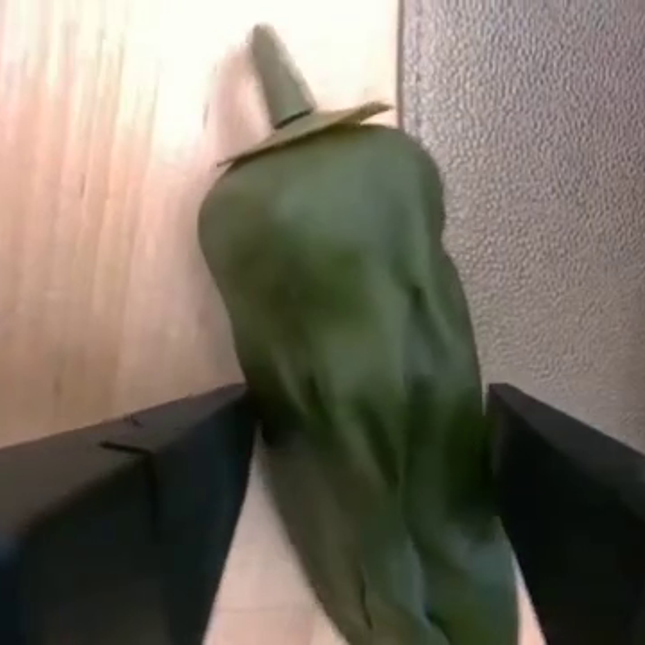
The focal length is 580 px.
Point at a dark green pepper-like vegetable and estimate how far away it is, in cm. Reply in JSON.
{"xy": [321, 215], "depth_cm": 8.6}
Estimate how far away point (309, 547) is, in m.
0.108
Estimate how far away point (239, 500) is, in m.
0.095
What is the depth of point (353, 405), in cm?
9.0
